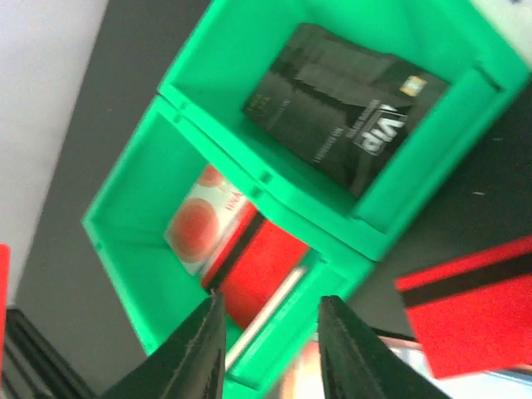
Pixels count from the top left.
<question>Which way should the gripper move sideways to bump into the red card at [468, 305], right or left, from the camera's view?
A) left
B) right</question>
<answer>B)</answer>
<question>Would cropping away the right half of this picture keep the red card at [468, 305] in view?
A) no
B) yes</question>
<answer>A)</answer>
